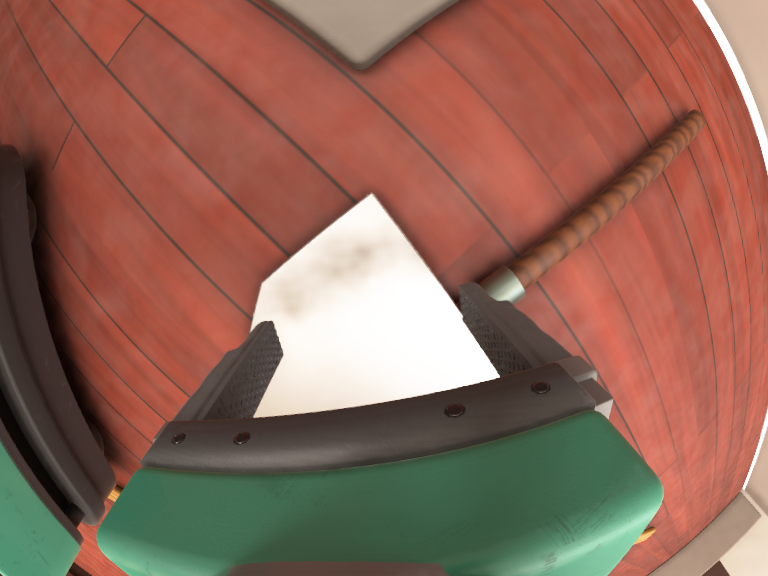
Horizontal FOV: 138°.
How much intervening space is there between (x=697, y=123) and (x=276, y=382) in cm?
46.0

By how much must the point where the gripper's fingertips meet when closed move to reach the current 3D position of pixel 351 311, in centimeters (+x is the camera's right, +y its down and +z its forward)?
(-1.3, -0.3, 3.9)

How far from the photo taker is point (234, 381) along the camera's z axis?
4.78 inches

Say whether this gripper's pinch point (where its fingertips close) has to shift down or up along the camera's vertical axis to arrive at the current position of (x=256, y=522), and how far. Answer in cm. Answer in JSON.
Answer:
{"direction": "down", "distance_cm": 2.1}

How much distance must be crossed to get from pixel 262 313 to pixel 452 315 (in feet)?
0.455

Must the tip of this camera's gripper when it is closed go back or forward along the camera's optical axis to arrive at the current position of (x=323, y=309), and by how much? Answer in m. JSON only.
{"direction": "forward", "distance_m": 0.038}

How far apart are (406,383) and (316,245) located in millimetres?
126

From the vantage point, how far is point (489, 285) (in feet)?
0.700

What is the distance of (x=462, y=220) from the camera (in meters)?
0.219

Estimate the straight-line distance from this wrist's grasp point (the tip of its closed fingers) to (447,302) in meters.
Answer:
0.070

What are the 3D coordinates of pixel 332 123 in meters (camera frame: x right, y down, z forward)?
(-0.035, -0.112, 0.196)

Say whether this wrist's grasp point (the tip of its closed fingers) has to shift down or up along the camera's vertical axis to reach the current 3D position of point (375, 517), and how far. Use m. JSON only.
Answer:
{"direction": "down", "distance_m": 0.017}

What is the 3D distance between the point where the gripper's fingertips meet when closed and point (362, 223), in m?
0.066

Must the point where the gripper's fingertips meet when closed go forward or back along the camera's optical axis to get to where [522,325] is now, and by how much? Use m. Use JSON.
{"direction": "back", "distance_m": 0.069}

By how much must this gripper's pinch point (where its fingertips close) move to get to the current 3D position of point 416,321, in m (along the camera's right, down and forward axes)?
(0.033, 0.005, 0.045)

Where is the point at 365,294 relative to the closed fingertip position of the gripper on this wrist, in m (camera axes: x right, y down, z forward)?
(-0.003, -0.015, 0.037)

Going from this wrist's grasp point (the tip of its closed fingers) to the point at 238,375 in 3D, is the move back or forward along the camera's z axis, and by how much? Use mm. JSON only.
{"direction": "back", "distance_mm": 58}

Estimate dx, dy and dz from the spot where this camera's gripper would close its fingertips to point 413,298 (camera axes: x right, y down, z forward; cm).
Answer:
(3.0, -1.2, 4.0)

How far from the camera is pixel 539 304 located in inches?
9.49

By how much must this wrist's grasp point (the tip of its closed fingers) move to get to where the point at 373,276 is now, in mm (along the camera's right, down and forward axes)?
(2, -27, 33)
